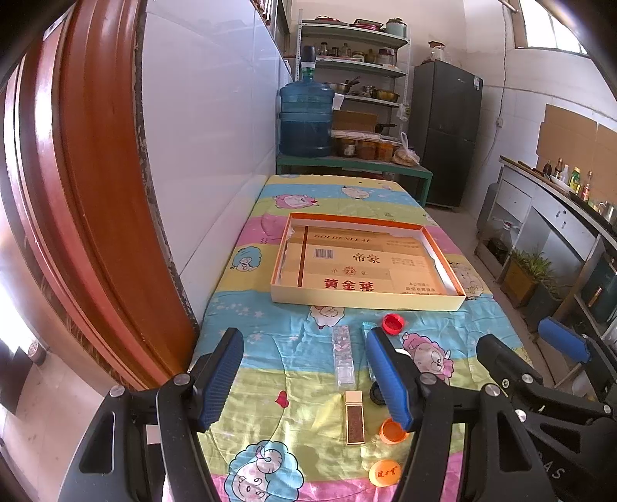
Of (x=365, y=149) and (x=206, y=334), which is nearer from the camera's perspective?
(x=206, y=334)

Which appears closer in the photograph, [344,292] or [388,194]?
[344,292]

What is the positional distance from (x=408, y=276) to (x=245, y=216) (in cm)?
38.0

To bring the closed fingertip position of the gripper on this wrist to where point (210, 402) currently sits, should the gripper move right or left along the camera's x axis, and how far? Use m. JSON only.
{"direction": "left", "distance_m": 0.034}

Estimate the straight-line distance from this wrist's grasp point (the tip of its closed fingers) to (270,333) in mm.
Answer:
172

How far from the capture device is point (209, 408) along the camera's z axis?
67 mm

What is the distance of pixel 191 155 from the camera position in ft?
0.81

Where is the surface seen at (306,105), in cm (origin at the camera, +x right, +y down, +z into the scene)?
(0.6, -76.0, 91.4)

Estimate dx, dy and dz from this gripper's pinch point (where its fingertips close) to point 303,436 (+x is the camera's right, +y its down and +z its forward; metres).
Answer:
(-0.002, 0.128, 0.059)

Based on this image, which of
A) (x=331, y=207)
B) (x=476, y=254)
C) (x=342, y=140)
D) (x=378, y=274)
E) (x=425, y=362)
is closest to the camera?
(x=425, y=362)

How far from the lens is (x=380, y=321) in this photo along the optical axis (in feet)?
1.01

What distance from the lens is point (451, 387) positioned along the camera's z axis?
65mm

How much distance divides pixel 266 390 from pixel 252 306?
0.411 feet

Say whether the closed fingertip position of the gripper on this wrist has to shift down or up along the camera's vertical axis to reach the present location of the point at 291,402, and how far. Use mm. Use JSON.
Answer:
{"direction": "down", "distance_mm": 104}

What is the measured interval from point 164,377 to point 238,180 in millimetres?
401

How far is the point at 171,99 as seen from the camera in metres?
0.17

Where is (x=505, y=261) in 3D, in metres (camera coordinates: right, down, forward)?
(1.316, -0.054, 1.147)

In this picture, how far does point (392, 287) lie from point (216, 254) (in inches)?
11.42

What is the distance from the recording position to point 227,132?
35.8 cm

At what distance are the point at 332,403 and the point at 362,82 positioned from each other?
2.57m

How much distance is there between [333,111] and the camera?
101.9 cm

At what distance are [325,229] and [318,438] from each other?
39.4 centimetres

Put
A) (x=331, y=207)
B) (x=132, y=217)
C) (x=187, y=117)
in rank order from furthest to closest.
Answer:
(x=331, y=207)
(x=187, y=117)
(x=132, y=217)

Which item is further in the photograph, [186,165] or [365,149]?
[365,149]

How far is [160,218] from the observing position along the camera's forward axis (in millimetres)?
203

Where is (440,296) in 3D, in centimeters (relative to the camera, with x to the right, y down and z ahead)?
(19.7, 4.0, 30.5)

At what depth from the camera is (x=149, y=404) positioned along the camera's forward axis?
6.2 centimetres
